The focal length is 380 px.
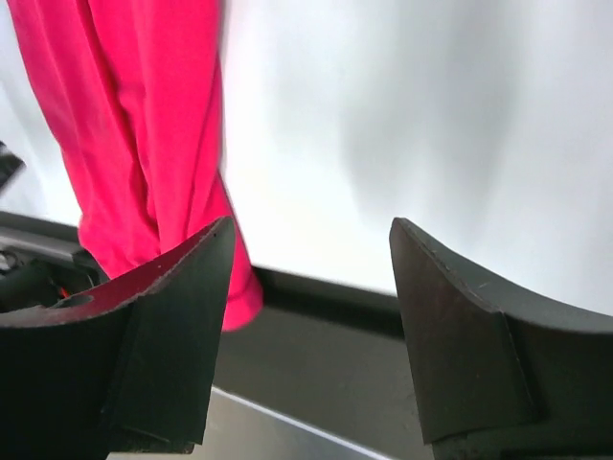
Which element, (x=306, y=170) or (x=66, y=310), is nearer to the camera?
(x=66, y=310)

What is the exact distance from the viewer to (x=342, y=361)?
256mm

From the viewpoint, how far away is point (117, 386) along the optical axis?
0.065m

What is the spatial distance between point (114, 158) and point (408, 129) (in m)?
0.226

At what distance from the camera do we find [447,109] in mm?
180

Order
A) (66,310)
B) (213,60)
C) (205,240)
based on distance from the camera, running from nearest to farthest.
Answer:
(66,310) → (205,240) → (213,60)

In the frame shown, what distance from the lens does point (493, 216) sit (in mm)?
185

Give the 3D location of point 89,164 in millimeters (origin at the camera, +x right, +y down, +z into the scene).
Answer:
(-180, -55, 302)

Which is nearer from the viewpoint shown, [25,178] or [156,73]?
[156,73]

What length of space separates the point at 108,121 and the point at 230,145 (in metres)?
0.102

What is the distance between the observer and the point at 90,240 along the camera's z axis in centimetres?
33.5

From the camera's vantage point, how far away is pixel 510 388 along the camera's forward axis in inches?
2.47

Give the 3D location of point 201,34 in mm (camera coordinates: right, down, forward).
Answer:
(-64, -115, 217)

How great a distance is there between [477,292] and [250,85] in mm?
194

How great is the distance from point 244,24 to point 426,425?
221 mm

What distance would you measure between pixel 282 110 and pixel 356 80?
49 millimetres

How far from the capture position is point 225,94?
0.237 m

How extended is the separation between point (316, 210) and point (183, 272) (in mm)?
144

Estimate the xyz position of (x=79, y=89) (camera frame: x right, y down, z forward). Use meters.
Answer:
(-0.176, -0.108, 0.280)

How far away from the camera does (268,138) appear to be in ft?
0.760

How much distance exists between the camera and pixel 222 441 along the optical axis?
0.349 meters

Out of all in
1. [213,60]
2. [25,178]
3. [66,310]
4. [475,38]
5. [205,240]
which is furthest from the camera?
[25,178]

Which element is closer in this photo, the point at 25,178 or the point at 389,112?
the point at 389,112
